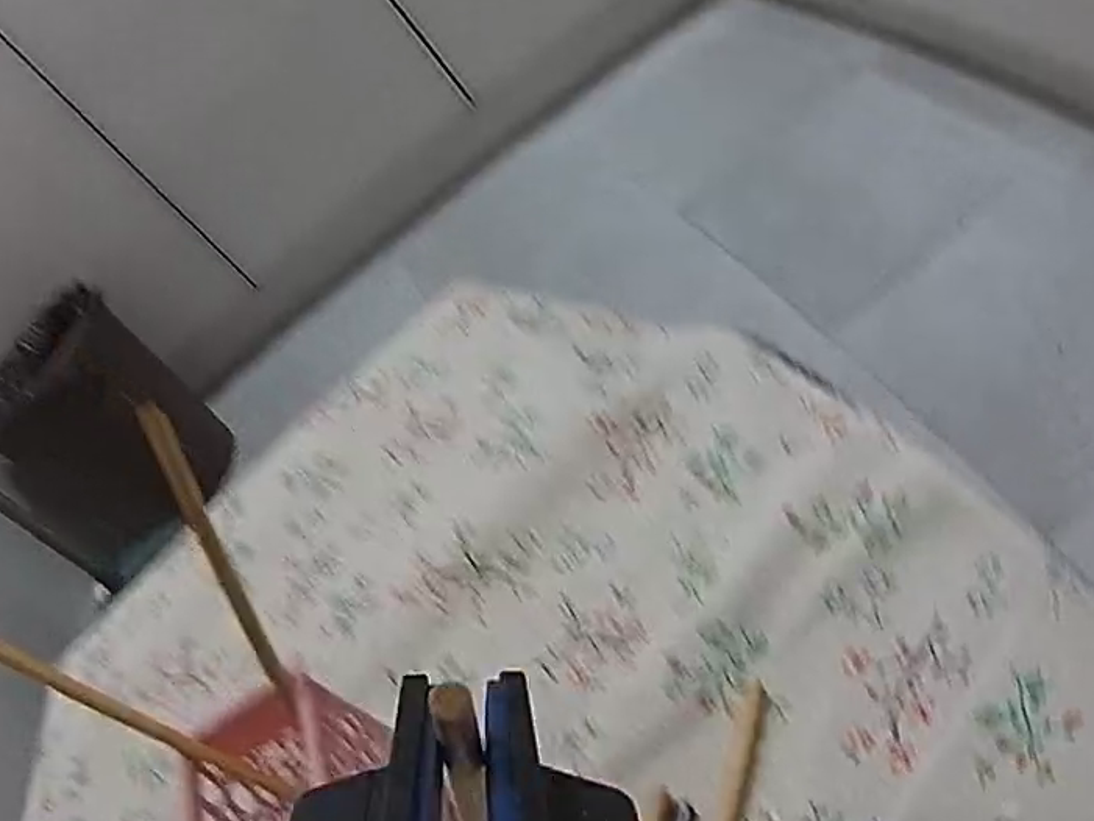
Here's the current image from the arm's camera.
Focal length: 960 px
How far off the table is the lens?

The lens's height over the table is 0.342 m.

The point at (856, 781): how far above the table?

The point at (856, 781) is 0.000 m above the table.

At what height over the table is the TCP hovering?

The tool tip's height over the table is 0.240 m.

